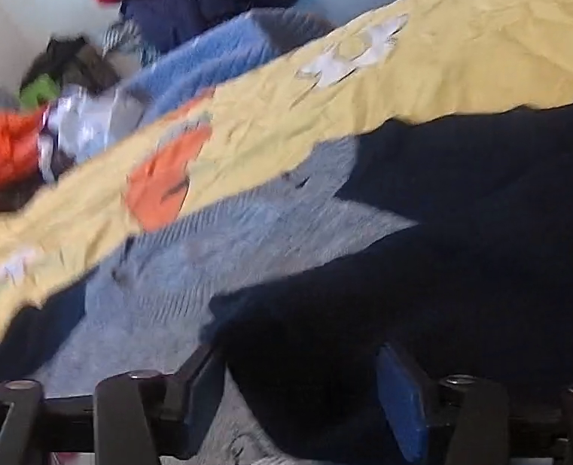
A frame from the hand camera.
**Question:** the sweater located at (190, 259) or the navy sleeve located at (538, 244) nearer to camera
(1) the sweater
(2) the navy sleeve
**Answer:** (2) the navy sleeve

**Question:** Is the spot at (407, 68) nearer to the point the photo was taken from than the spot at (516, 87)?
(1) Yes
(2) No
**Answer:** (2) No

**Question:** ok so the spot at (357, 243) and the spot at (492, 345), which one is further away from the camera in this shot
(1) the spot at (357, 243)
(2) the spot at (492, 345)
**Answer:** (1) the spot at (357, 243)

**Question:** is the spot at (484, 457) behind the spot at (428, 262) depth-wise
(1) Yes
(2) No
**Answer:** (2) No

**Question:** Find the distance between the spot at (566, 272) and the camera.
(1) 0.150 m
(2) 0.074 m
**Answer:** (1) 0.150 m

**Question:** What is the Euclidean distance between the sweater located at (190, 259) and the spot at (492, 345)?
(1) 0.112 m
(2) 0.057 m
(3) 0.222 m
**Answer:** (3) 0.222 m

